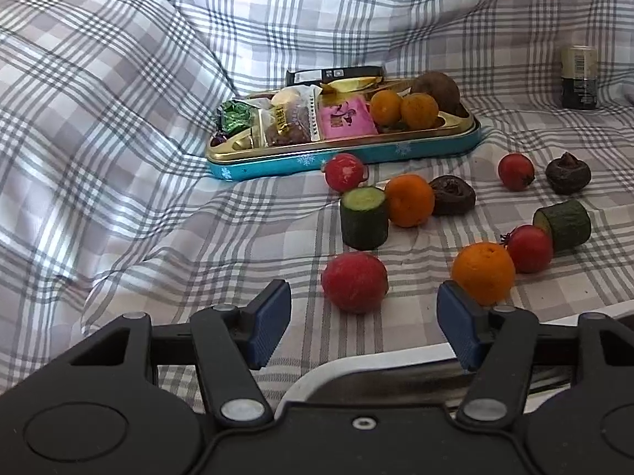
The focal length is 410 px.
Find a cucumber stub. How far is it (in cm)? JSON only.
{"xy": [363, 205], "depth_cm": 29.8}
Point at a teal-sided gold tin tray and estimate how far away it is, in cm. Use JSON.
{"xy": [234, 160], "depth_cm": 41.0}
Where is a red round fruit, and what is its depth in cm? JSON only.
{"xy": [516, 170], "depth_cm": 35.0}
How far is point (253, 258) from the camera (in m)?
0.30
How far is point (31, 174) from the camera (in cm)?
26.8
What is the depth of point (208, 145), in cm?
43.4
